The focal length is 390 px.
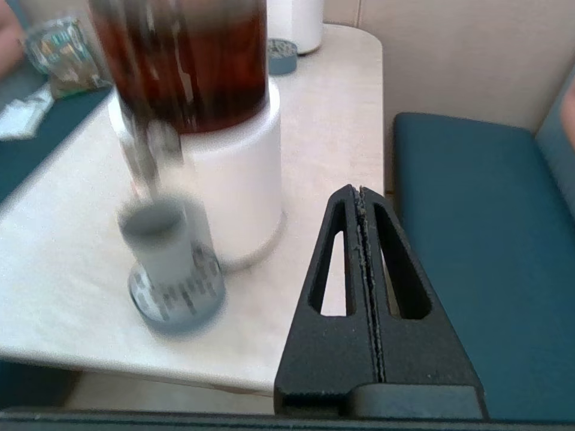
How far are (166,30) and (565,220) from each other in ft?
3.895

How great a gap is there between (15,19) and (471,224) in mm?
1598

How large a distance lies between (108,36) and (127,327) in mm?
364

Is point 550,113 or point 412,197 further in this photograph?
point 550,113

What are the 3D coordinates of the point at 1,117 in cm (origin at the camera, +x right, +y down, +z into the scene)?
(-94.6, -32.8, 136.8)

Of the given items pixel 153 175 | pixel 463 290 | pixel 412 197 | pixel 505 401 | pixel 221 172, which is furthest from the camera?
pixel 412 197

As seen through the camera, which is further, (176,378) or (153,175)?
(176,378)

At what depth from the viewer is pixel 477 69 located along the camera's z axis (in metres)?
1.281

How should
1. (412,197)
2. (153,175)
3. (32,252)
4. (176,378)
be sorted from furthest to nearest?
(412,197) > (32,252) > (176,378) > (153,175)

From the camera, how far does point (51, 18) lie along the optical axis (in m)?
1.458

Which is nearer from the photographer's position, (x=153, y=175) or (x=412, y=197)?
(x=153, y=175)

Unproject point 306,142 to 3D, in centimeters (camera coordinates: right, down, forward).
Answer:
(4.2, -15.6, 82.6)

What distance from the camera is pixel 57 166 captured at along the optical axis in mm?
771

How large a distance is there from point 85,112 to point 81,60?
0.209 metres

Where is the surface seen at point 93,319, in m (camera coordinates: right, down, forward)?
(-0.263, 0.142, 0.551)

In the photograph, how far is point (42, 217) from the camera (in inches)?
26.83

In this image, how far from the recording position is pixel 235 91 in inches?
16.38

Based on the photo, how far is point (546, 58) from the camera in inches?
47.54

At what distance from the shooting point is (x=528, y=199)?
113.0cm

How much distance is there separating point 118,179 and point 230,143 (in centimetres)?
39.6

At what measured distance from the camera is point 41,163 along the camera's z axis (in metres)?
1.220

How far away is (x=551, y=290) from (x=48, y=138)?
1.546 metres

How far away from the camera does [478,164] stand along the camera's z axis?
1241 millimetres
